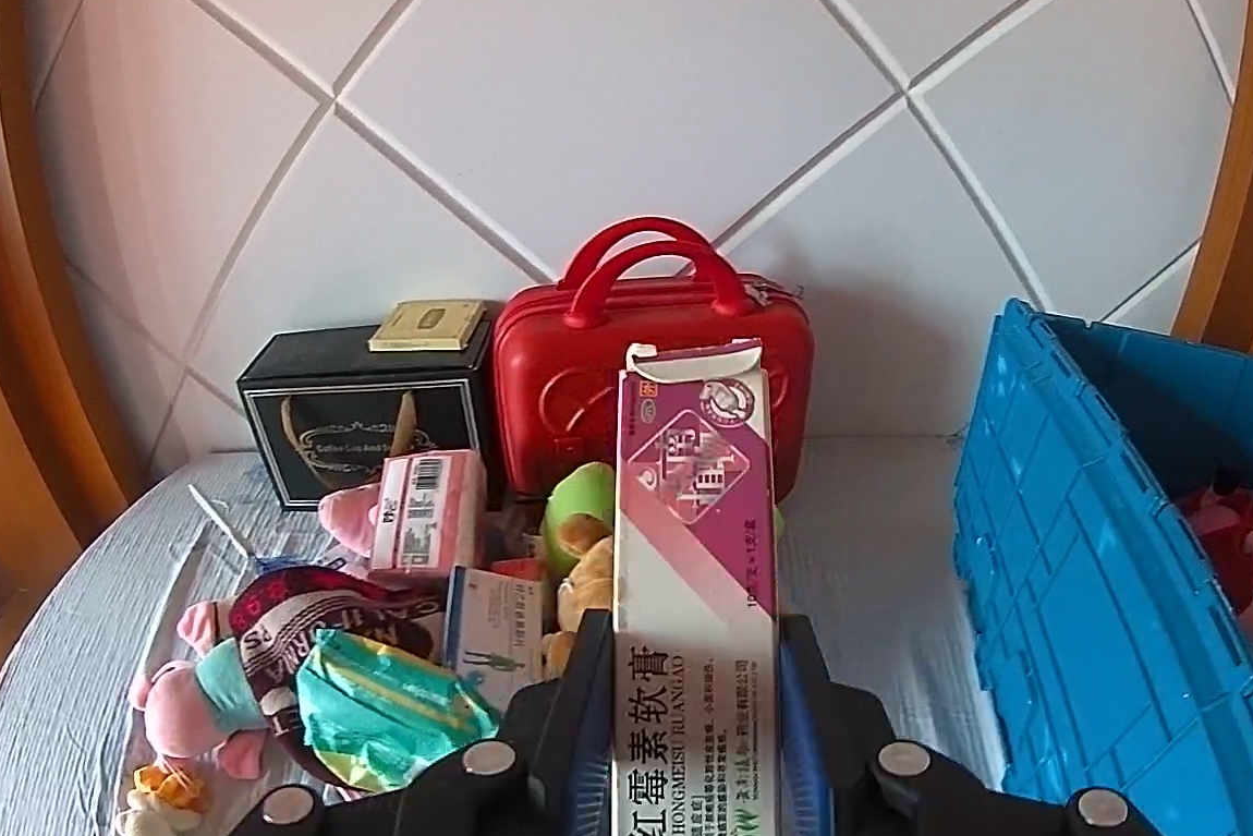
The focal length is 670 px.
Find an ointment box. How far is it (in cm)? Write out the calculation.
Location: (697, 597)
Opposite edges: (614, 623), (777, 626)
Apparent size = sqrt((777 - 614)^2 + (626 - 623)^2) = 163 px
Real size: about 2.8 cm
Depth = focal length * real size / apparent size = 670 * 2.8 / 163 = 11.5 cm
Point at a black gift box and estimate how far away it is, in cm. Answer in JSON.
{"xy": [365, 412], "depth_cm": 61.4}
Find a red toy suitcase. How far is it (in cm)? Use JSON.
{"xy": [564, 375], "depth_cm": 55.6}
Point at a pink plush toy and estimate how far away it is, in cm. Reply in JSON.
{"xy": [202, 695], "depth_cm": 40.9}
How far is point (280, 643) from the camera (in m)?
0.416
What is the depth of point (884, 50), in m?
0.562
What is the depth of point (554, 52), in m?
0.551
